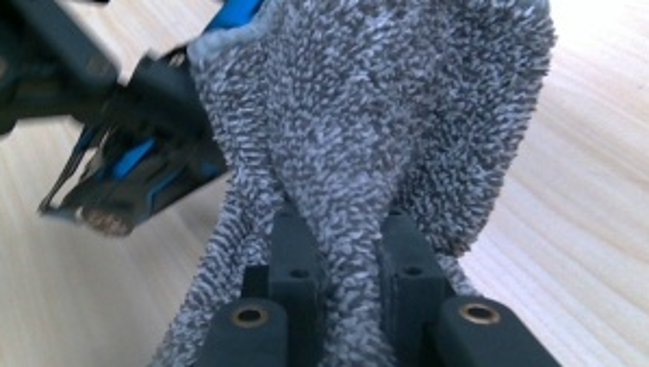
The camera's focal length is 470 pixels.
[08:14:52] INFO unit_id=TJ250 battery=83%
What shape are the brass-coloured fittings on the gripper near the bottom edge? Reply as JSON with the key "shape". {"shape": "round"}
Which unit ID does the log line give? TJ250
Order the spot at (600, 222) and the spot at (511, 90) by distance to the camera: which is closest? the spot at (511, 90)
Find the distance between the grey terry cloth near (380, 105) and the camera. about 95 mm
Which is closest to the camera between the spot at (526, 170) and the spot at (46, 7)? the spot at (46, 7)
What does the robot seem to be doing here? It seems to be picking up or handling a cloth.
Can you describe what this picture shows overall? A fuzzy fabric item, mottled in grey, is held up between two dark gripper fingers at the bottom of the view. Behind it on the left is a dark mechanical arm with blue parts, somewhat blurred. The surface underneath is pale with a wood grain.
